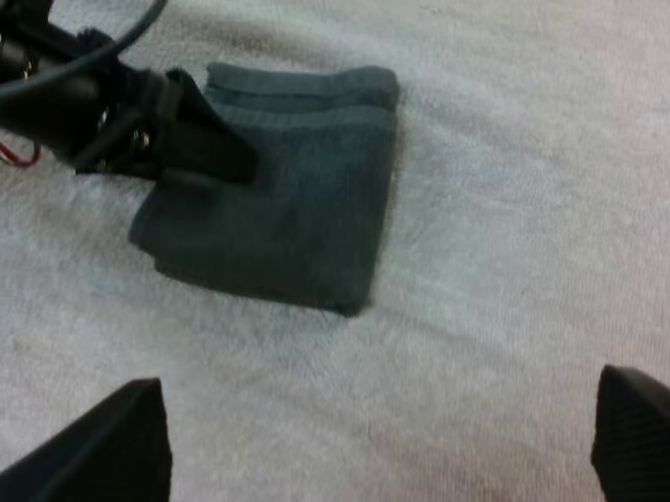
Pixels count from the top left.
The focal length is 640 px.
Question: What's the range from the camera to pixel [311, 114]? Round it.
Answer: Roughly 43 centimetres.

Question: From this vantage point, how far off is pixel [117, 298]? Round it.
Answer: About 41 centimetres.

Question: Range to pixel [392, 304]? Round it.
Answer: Pixel [392, 304] sits about 39 centimetres away.

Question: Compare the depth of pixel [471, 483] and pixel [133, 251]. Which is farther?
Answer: Pixel [133, 251] is more distant.

